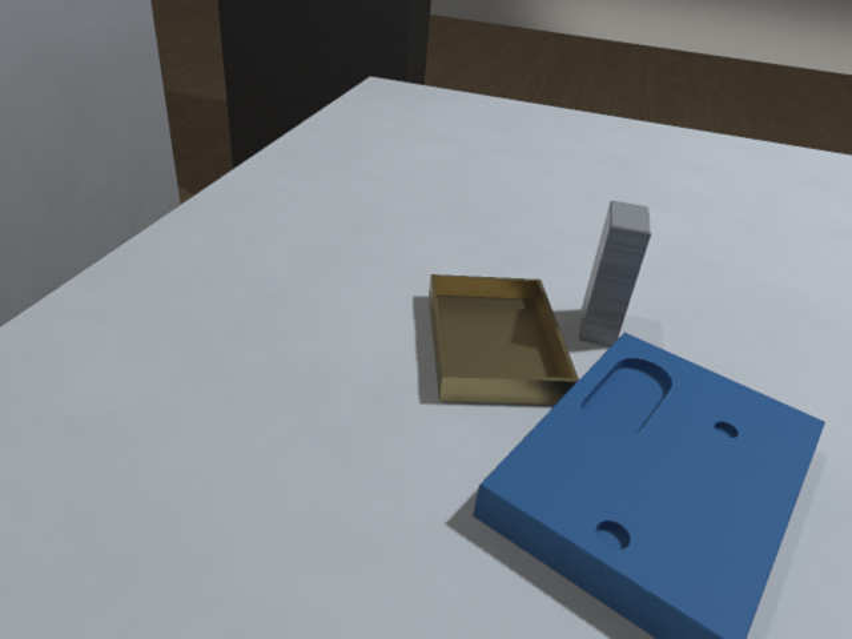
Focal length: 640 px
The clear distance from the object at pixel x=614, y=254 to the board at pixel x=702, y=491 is 0.9cm.
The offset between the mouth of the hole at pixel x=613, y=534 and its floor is 0.4cm.
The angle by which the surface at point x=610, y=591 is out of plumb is 0°.
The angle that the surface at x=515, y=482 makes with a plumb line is 90°.
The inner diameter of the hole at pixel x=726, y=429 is 0.9cm.
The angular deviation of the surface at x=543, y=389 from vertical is 0°.
